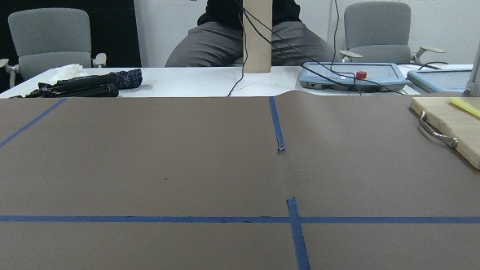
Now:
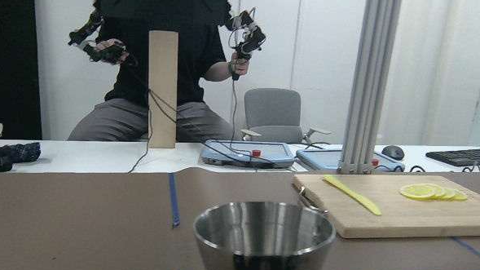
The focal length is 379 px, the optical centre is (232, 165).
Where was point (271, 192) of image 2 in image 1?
[385, 116]
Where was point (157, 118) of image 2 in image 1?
[252, 40]
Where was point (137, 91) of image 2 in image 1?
[230, 13]
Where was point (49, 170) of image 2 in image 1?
[152, 95]
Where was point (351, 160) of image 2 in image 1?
out of view
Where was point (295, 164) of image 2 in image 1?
[406, 87]
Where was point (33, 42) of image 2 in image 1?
out of view
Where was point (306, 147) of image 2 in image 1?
[419, 67]
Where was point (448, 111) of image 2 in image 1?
out of view
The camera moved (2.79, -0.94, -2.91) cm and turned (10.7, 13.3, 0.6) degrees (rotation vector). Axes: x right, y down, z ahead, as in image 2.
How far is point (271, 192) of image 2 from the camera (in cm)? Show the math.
Match in image 1: (385, 116)
Lens distortion: small
Without the rotation = (385, 116) rotated by (-10.7, -13.3, -0.6) degrees = (289, 187)
Shift in x = 289 - 271 = 18 px
Pixels from centre = 289 - 232 = 57 px
Depth = (focal length · move right - pixels from centre · move ahead) / shift = (379 · 2.79 - 57 · (-2.91)) / 18 = (1057.41 - (-165.87)) / 18 = 1223.28 / 18 = 68.0 cm
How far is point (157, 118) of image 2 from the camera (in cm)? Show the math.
Match in image 1: (252, 40)
Lens distortion: small
Without the rotation = (252, 40) rotated by (-10.7, -13.3, -0.6) degrees = (163, 114)
Shift in x = 163 - 157 = 6 px, too small to triangulate
Depth by eye ≈ 131.7 cm
